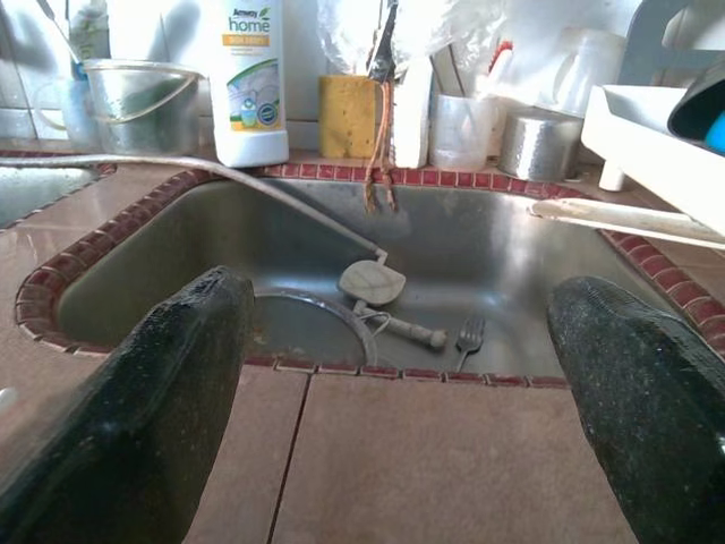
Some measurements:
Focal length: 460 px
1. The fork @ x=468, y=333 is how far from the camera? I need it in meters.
Estimated at 0.488 meters.
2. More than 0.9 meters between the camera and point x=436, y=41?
no
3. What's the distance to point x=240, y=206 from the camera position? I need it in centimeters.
Around 49.3 centimeters.
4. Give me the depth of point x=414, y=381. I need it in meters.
I'd say 0.196 meters.
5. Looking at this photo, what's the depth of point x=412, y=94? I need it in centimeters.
Its depth is about 46.4 centimeters.
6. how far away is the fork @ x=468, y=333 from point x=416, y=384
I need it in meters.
Roughly 0.309 meters in a straight line.
